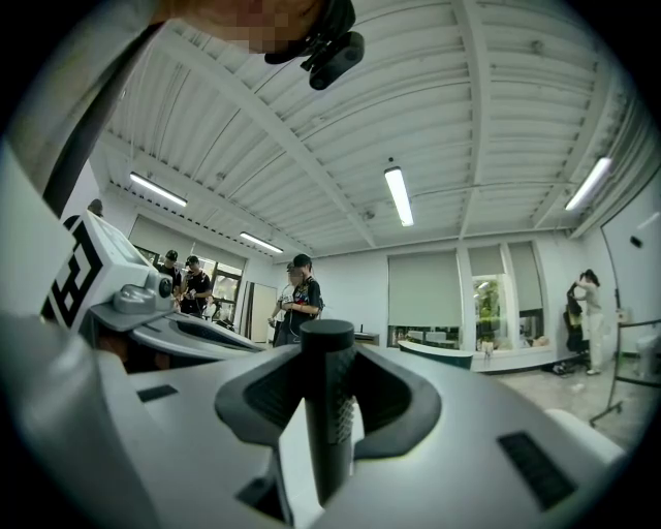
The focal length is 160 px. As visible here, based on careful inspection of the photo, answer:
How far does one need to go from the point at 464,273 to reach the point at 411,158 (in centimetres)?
249.3

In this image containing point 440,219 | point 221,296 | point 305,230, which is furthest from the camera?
point 221,296

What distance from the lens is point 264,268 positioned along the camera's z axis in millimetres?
5081

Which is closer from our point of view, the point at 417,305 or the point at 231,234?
the point at 417,305

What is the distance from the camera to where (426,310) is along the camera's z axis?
9.514ft

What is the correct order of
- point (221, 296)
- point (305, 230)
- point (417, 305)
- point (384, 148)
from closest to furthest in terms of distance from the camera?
point (384, 148)
point (417, 305)
point (305, 230)
point (221, 296)

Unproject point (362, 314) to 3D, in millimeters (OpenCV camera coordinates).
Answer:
(720, 1165, 3542)

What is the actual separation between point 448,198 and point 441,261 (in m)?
1.455

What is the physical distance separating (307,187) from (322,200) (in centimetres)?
38.0

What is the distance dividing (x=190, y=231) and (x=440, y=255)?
245.02 inches

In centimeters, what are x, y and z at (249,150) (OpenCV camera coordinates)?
(-105.5, -148.0, 159.6)

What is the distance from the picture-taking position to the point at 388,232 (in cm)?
329.1

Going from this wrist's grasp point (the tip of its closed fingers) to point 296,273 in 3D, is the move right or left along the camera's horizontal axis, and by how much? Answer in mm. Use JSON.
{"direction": "left", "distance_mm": 389}

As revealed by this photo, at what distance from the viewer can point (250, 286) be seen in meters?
4.480

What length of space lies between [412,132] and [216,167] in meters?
2.661

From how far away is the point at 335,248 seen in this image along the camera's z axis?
13.682 ft

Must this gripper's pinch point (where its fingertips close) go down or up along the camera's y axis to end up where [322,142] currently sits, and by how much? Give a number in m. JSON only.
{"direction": "up", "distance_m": 1.464}

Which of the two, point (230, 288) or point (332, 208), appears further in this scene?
point (230, 288)

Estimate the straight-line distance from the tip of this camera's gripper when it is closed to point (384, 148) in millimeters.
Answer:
2068

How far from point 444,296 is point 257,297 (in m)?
4.966

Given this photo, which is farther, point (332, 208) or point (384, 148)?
point (332, 208)

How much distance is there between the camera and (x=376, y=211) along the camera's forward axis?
218.5 cm

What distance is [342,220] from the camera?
3.021 m

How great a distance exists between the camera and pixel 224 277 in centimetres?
419.6

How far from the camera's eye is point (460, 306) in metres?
2.556

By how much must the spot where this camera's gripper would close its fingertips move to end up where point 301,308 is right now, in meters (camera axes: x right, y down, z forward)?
(-0.315, 0.404, 1.491)

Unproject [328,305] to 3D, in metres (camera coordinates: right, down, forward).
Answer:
(-0.067, 1.052, 4.007)
